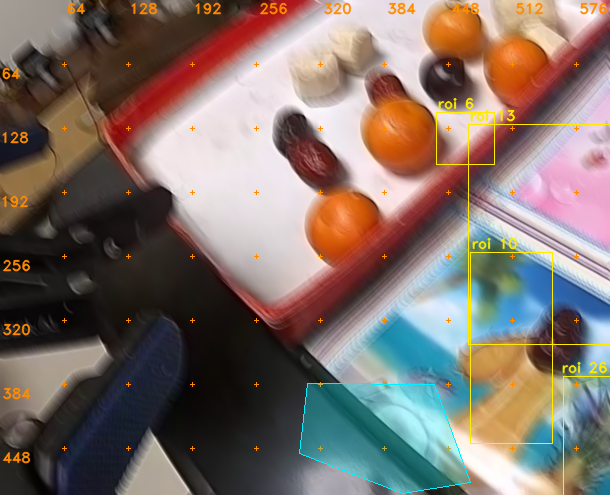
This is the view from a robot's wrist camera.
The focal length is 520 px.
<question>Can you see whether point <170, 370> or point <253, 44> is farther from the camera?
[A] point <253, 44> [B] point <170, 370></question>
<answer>A</answer>
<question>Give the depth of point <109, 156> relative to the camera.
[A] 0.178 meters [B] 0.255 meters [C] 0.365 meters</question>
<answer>C</answer>
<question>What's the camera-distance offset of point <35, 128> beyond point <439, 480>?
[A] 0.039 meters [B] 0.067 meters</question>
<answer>B</answer>
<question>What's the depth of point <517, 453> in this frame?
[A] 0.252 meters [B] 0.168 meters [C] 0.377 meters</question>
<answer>B</answer>
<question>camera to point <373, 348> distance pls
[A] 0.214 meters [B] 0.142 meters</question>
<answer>A</answer>
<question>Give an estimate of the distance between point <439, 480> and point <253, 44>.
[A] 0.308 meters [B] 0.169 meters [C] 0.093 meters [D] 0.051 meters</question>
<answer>A</answer>
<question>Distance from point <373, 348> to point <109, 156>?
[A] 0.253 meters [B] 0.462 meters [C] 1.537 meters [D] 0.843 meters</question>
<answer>A</answer>
